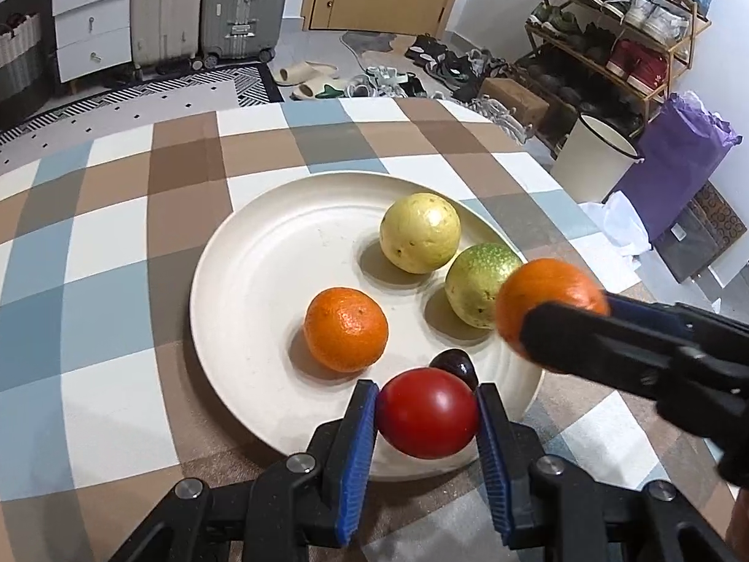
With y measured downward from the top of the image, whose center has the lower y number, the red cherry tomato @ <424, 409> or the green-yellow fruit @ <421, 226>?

the green-yellow fruit

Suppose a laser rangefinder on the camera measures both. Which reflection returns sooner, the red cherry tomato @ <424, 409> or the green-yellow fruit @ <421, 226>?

the red cherry tomato

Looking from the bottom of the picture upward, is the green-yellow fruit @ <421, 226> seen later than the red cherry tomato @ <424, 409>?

yes

